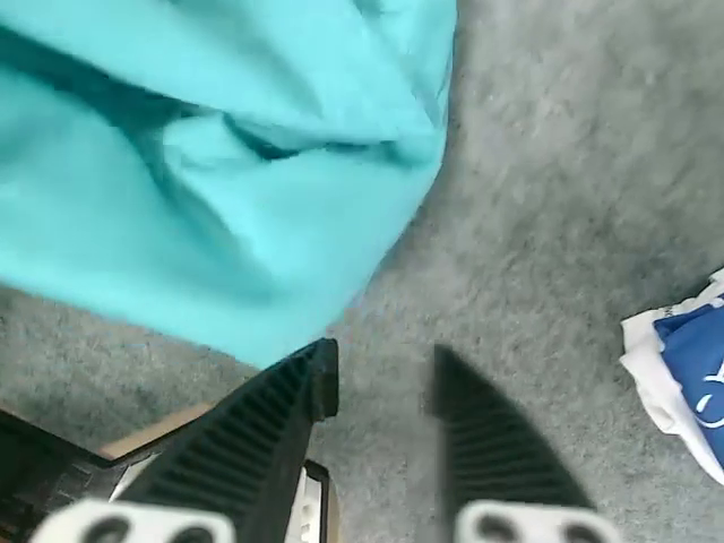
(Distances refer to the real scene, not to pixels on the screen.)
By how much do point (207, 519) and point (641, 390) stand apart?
23.7 centimetres

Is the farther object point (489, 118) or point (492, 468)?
point (489, 118)

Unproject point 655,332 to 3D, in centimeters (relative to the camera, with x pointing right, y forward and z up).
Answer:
(12.3, 22.3, -2.6)

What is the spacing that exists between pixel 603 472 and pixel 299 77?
25.0cm

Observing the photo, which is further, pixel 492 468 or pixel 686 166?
pixel 686 166

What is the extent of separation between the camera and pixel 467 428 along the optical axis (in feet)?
0.324

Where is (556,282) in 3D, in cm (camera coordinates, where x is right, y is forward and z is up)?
(8.7, 24.3, -0.5)

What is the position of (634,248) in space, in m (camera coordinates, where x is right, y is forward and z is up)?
(0.122, 0.240, 0.011)

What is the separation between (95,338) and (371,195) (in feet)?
0.478

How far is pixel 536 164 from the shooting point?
8.89 inches

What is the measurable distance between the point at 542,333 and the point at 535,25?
138mm

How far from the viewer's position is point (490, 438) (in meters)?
0.095

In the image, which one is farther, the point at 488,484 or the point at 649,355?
the point at 649,355

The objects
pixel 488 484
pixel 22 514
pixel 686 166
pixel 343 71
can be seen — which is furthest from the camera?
pixel 22 514

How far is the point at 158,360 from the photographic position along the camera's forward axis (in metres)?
0.242

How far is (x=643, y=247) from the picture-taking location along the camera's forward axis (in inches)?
9.43

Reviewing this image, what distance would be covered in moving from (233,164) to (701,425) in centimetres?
23.5

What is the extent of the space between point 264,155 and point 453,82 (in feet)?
0.278

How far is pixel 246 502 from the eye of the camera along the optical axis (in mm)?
82

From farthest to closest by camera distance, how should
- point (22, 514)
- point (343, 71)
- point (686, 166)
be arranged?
point (22, 514)
point (686, 166)
point (343, 71)

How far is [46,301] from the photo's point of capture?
23.1 cm

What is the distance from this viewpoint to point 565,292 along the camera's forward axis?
0.802ft

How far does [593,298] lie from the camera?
24.6 cm
